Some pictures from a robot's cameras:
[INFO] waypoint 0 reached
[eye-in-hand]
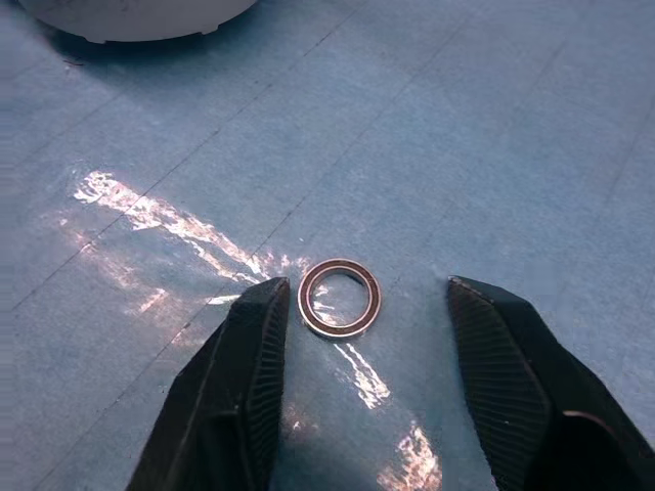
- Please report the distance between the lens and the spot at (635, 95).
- 6 in
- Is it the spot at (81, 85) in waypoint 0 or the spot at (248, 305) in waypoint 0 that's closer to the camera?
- the spot at (248, 305) in waypoint 0
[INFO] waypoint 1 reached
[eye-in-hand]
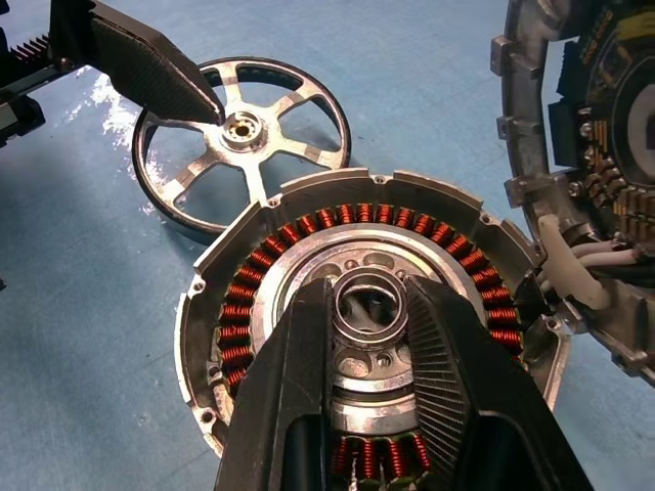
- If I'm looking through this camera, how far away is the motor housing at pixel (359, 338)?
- 4 in
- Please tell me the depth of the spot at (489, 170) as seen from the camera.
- 7 in
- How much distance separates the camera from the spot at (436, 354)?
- 3 in
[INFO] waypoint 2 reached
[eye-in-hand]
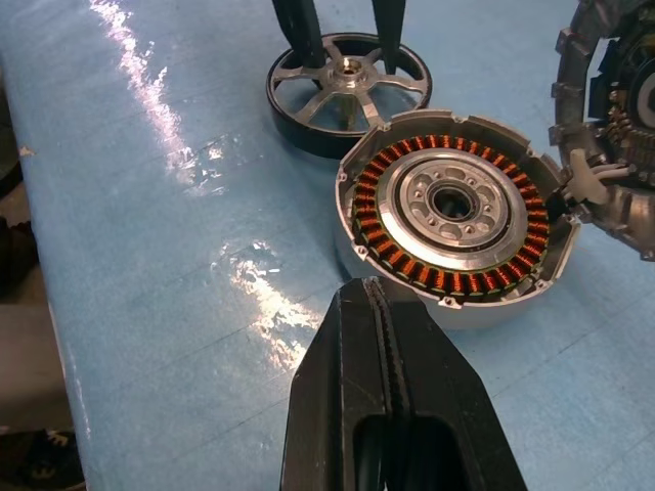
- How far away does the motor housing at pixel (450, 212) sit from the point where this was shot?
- 7 in
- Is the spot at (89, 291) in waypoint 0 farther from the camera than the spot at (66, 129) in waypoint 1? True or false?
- false
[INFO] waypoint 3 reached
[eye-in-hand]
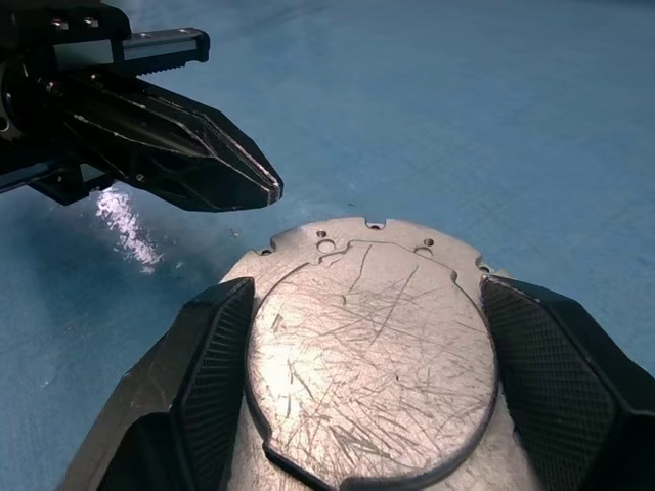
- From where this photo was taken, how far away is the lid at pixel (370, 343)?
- 4 in
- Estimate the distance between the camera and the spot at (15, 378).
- 6 in
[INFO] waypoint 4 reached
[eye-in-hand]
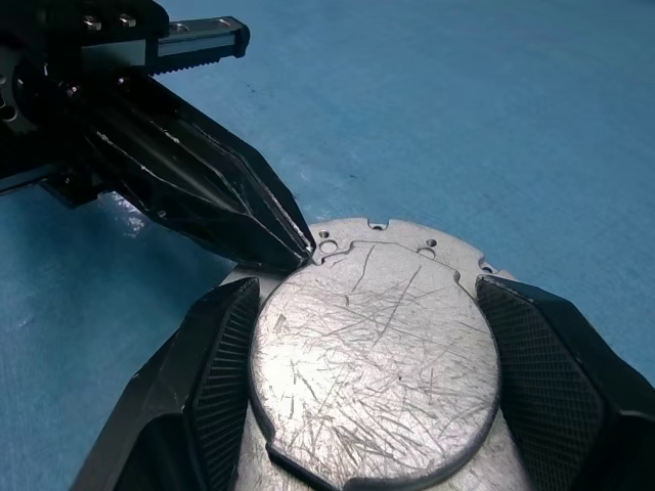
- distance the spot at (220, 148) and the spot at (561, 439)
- 4 in
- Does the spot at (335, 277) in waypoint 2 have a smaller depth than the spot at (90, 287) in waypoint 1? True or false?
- false
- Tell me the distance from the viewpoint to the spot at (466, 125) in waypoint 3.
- 9 in
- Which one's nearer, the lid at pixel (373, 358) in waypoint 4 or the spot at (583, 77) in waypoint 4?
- the lid at pixel (373, 358) in waypoint 4
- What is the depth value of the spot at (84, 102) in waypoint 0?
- 5 in
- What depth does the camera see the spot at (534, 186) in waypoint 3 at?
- 8 in
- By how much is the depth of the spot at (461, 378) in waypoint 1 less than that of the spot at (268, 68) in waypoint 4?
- 8 in
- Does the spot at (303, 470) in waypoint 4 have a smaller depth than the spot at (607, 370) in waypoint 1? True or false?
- true
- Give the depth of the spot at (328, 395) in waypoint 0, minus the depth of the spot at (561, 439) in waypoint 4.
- 1 in
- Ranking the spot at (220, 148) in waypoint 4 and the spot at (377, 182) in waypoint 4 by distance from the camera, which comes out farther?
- the spot at (377, 182) in waypoint 4
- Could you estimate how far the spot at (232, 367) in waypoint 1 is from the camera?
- 4 in
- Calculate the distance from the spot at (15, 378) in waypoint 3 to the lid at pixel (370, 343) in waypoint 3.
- 5 in
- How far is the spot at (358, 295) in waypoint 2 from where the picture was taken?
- 3 in
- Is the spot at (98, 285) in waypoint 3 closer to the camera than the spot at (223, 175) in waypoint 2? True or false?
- true
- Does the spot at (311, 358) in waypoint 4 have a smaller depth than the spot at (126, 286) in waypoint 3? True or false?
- true
